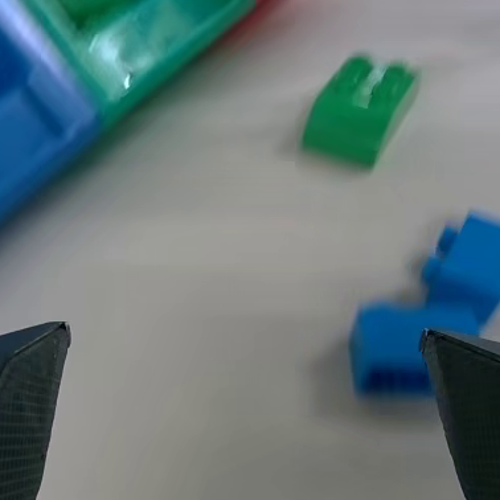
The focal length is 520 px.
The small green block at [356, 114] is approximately 34 millimetres in width.
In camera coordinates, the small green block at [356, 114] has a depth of 205 millimetres.
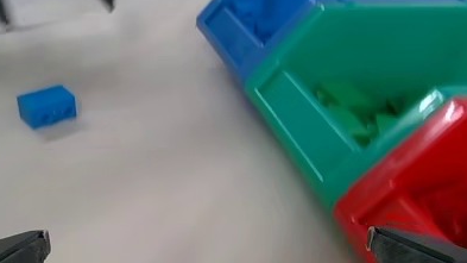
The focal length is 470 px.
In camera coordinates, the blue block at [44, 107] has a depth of 284 millimetres.
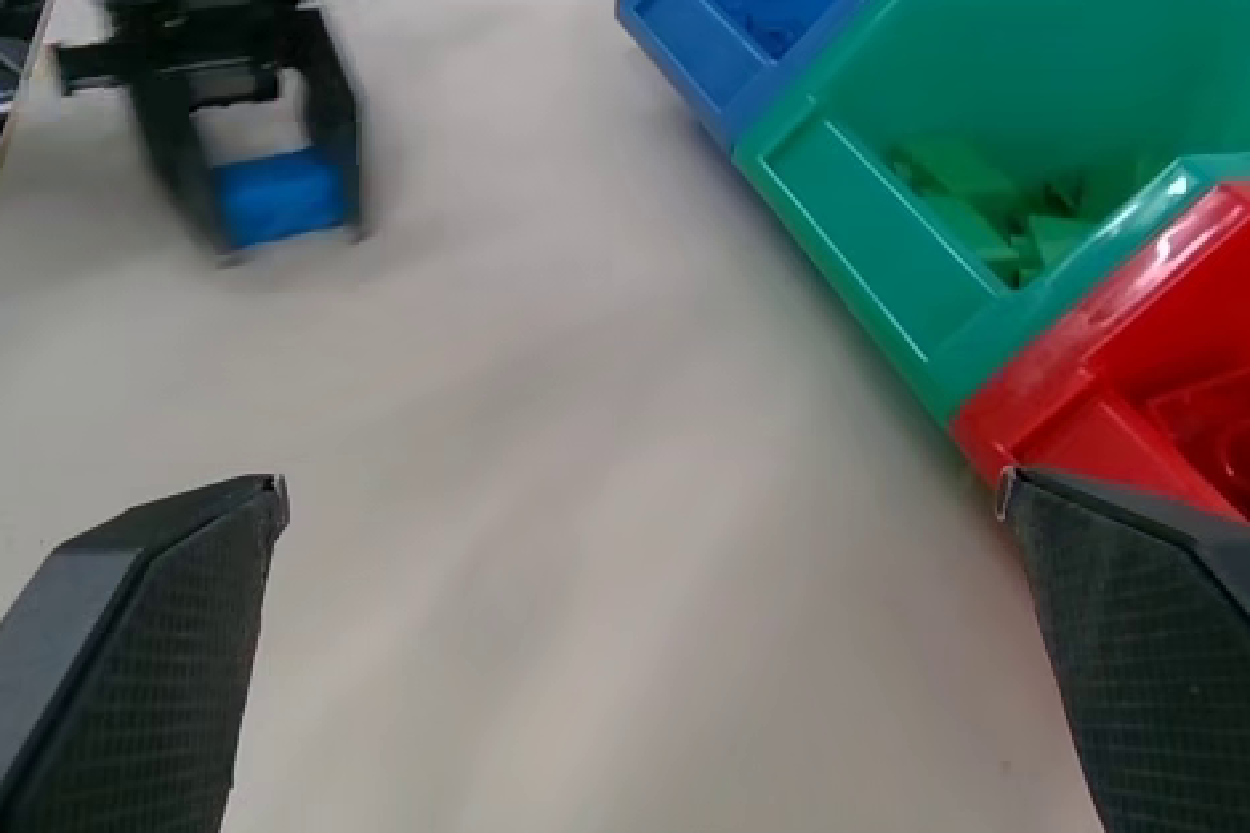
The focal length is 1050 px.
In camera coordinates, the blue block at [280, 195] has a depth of 279 millimetres.
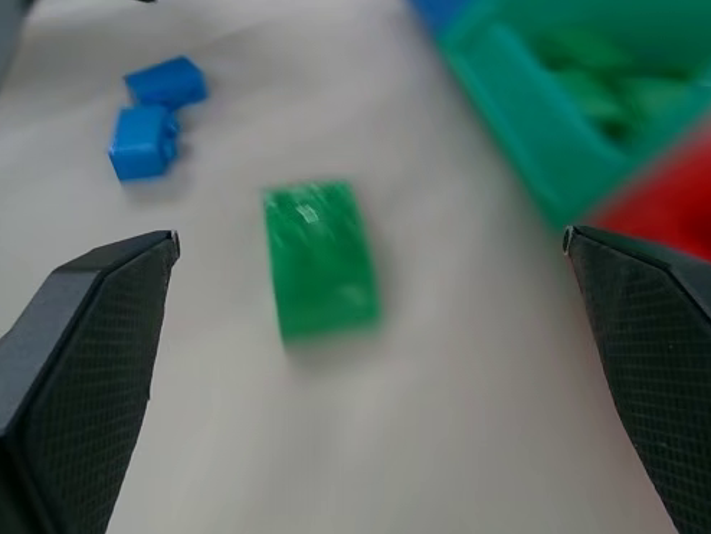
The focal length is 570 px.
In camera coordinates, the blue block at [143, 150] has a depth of 220 millimetres.
